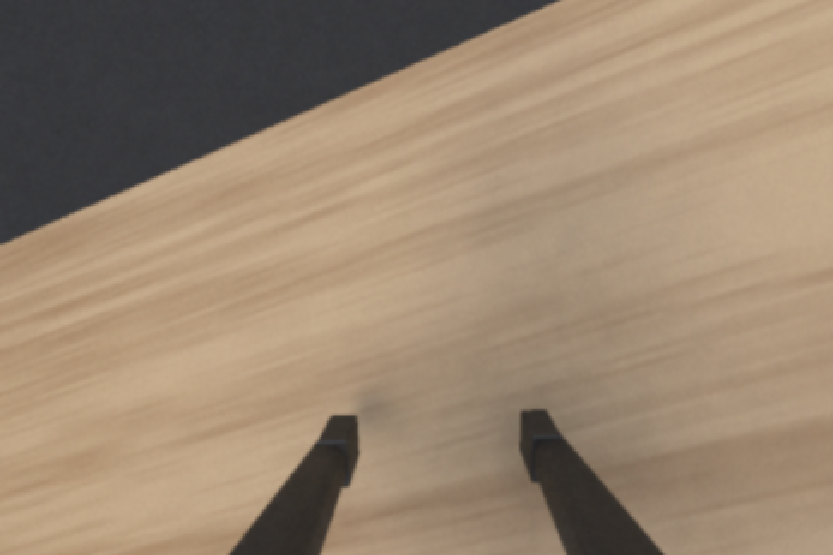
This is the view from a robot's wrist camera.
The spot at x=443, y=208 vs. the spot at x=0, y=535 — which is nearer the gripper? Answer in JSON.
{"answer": "spot at x=443, y=208"}
